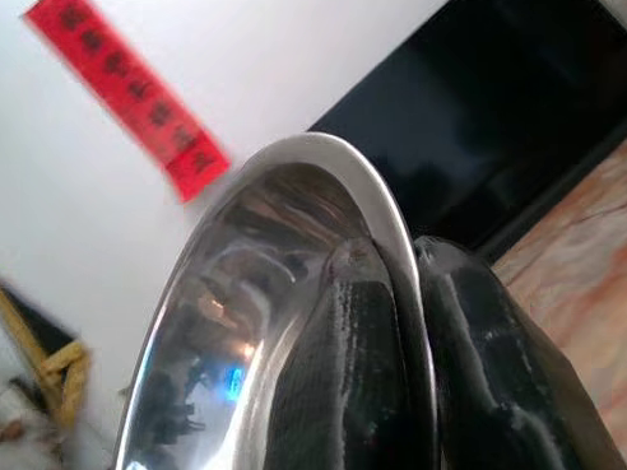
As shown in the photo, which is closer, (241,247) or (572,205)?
(241,247)

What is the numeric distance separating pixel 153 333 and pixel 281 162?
0.316ft

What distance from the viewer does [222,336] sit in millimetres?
207

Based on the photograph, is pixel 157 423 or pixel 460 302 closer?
pixel 460 302

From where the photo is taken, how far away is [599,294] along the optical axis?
1.778 ft

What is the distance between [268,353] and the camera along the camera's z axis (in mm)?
202

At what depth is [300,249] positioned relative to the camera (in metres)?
0.184

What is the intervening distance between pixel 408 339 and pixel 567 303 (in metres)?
0.585

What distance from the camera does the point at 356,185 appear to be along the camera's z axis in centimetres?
11.2

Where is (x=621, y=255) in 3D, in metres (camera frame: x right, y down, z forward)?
(0.356, 0.024, 0.573)

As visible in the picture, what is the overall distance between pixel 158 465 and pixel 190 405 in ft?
0.075

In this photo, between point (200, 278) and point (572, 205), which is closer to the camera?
point (200, 278)

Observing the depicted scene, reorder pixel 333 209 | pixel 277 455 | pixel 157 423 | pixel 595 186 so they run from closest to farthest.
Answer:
pixel 277 455
pixel 333 209
pixel 157 423
pixel 595 186

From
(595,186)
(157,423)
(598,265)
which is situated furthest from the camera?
(595,186)

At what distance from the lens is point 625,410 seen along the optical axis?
37.9 cm

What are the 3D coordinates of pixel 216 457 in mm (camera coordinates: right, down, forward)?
(-36, 83, 197)

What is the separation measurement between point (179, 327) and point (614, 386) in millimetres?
372

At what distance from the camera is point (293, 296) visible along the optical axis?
0.638 ft

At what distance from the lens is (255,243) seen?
19.5 centimetres

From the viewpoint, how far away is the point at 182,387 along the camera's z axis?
0.670 feet

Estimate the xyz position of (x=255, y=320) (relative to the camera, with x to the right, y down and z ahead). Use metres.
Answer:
(-0.023, 0.033, 0.204)

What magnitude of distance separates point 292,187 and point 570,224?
0.746 meters
